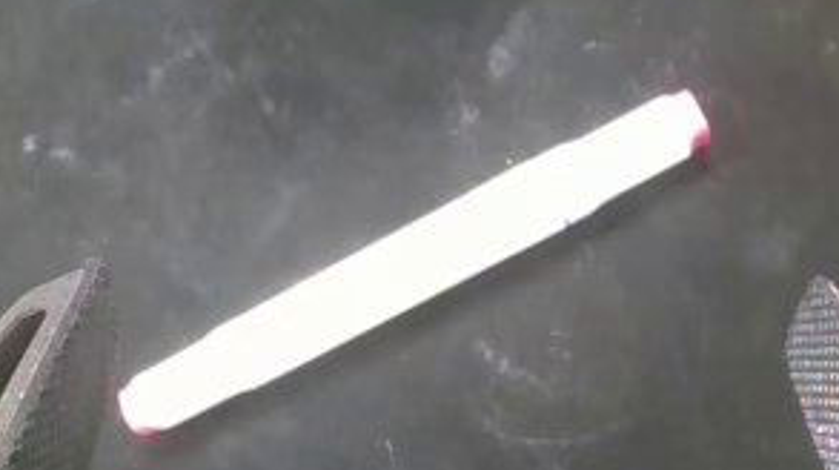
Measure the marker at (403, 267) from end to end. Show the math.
True span ≈ 15.4 cm
Edges: (125, 412), (700, 115)
Apparent span = sqrt((700 - 125)^2 + (412 - 115)^2) = 647 px
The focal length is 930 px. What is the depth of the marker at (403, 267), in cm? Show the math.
Depth = focal length * true span / apparent span = 930 * 15.4 / 647 = 22.1 cm
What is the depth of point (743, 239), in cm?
21.2
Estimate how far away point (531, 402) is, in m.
0.219
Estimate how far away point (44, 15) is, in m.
0.276
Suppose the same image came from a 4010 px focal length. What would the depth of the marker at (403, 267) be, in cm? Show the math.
Depth = focal length * true span / apparent span = 4010 * 15.4 / 647 = 95.4 cm
